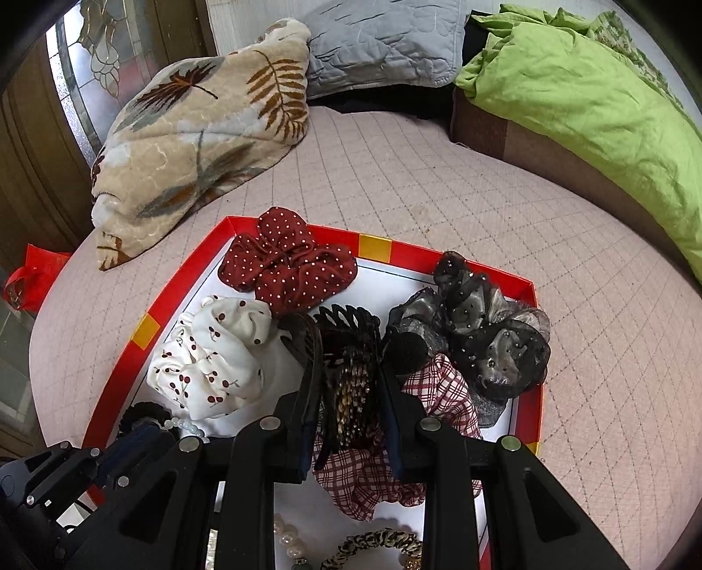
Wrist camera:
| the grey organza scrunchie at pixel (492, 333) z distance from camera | 11.5 cm. |
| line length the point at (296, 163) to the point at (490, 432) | 36.9 cm. |
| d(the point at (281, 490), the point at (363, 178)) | 31.3 cm. |
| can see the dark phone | No. |
